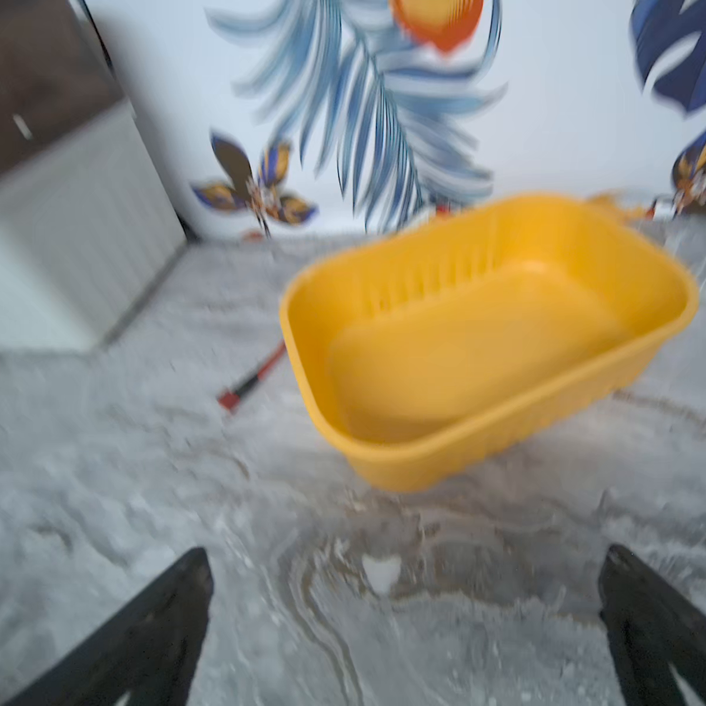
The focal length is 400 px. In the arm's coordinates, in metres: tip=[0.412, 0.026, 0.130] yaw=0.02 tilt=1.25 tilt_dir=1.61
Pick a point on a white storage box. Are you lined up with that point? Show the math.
White storage box: at (25, 263)
Where the gripper would land if lowered vertically: (430, 666)
Gap right in the picture ≈ -0.282 m
Gap up in the picture ≈ 0.205 m
Picture right, in the arm's axes = (cos(yaw), sin(yaw)) = (cos(0.02), sin(0.02)) = (1.000, 0.020)
Picture up, in the arm's axes = (-sin(yaw), cos(yaw)) = (-0.020, 1.000)
Move = gap right × picture right + gap up × picture up = -0.282 × (1.000, 0.020) + 0.205 × (-0.020, 1.000) = (-0.286, 0.199) m
New position = tip + move = (0.412, 0.026) + (-0.286, 0.199) = (0.126, 0.225) m
Length of the move = √((-0.286)² + 0.199²) = 0.348 m
Lined up (within 0.02 m)? 0.348 ≥ 0.02, so no
